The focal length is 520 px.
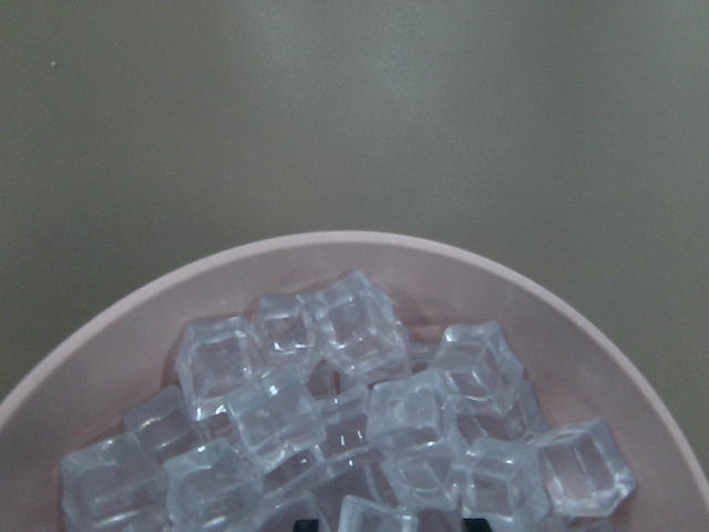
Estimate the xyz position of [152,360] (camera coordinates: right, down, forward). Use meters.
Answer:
(-0.059, 0.027, 0.150)

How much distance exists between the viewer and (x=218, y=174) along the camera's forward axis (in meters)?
0.247

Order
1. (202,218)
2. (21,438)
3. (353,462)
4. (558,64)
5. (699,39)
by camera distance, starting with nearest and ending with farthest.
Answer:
1. (21,438)
2. (353,462)
3. (202,218)
4. (558,64)
5. (699,39)

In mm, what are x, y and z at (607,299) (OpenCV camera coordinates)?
(132, 16, 270)

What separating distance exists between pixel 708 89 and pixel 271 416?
0.343 m

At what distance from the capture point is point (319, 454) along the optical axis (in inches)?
6.04

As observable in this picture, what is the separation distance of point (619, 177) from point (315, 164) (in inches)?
6.86

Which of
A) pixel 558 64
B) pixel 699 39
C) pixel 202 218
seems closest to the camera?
pixel 202 218

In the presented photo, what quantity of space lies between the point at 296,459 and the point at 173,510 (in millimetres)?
36

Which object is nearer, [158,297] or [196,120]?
[158,297]

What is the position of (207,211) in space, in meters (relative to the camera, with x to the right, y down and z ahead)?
(-0.069, -0.027, 0.241)

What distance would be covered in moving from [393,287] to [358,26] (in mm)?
187

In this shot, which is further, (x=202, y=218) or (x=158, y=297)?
(x=202, y=218)

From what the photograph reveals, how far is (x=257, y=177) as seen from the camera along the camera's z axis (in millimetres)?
251

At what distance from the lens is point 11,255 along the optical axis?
0.719ft

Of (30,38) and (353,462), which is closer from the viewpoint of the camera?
(353,462)

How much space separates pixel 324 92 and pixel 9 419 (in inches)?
8.21

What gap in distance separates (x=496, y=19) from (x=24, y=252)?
0.923ft

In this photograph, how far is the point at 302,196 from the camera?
253 millimetres

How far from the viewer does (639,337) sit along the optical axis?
0.879 ft

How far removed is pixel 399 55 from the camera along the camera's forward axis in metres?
0.286

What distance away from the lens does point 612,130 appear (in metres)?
0.302

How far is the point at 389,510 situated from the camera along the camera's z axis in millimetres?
147
